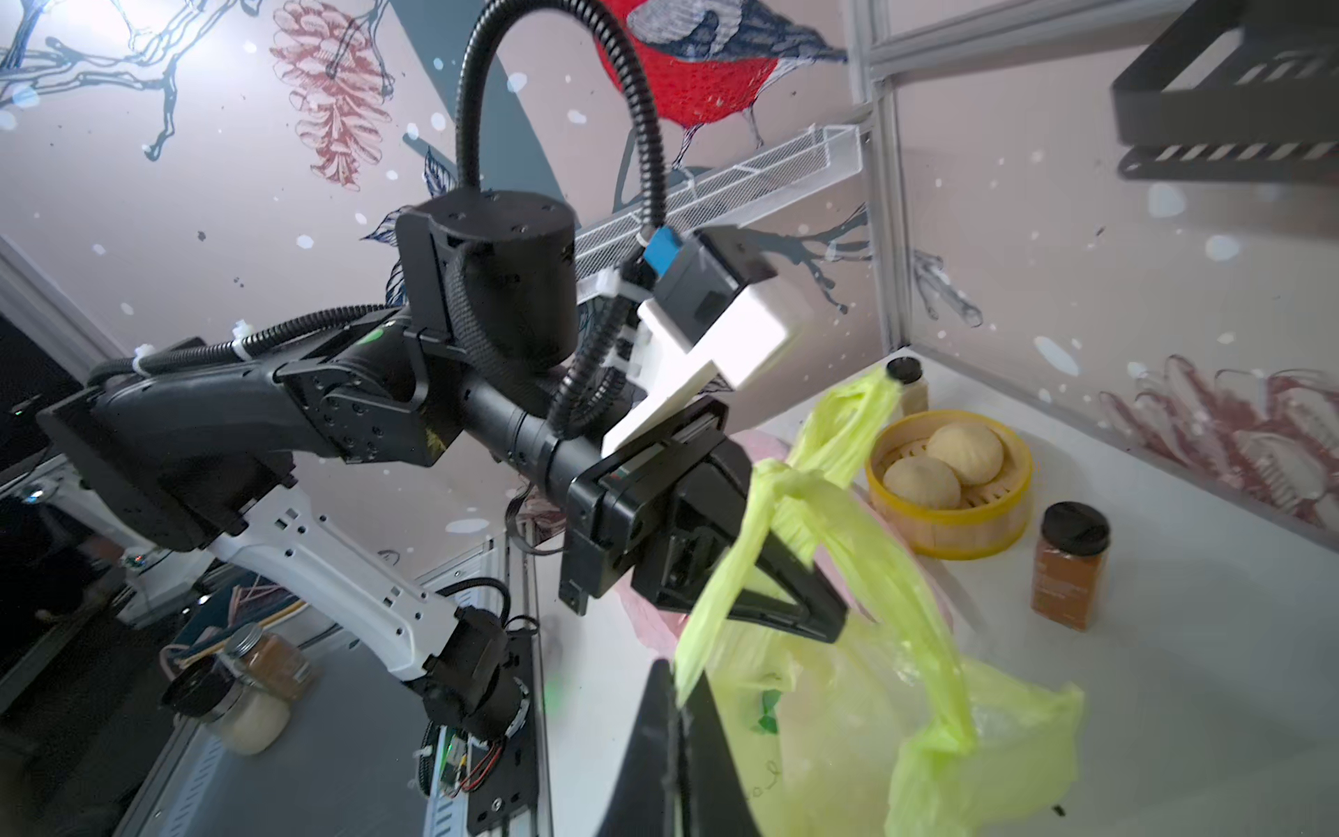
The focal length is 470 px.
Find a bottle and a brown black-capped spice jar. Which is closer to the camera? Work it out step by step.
Bottle: pixel (913, 388), depth ~ 60.1 cm
Brown black-capped spice jar: pixel (1076, 530), depth ~ 37.6 cm
Depths: 37.6 < 60.1
Closer: brown black-capped spice jar
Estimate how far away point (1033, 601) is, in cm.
43.0
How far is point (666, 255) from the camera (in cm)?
16.9
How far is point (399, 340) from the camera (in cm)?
24.9
